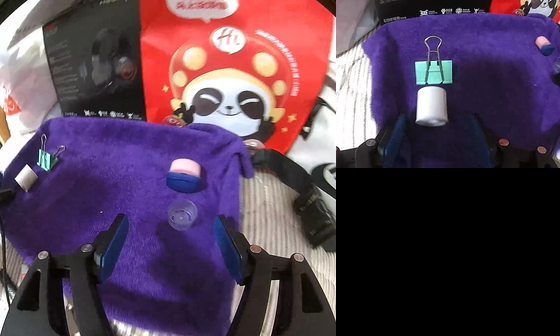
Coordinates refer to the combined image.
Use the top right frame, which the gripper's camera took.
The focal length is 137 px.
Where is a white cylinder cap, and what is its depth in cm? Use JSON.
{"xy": [431, 106], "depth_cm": 11.9}
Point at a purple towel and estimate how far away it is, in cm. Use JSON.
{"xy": [495, 86], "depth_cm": 15.8}
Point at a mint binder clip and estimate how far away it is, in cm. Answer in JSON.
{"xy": [433, 72], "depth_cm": 15.3}
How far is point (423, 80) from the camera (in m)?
0.154
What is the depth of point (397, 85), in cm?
14.7
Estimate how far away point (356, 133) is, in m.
0.132
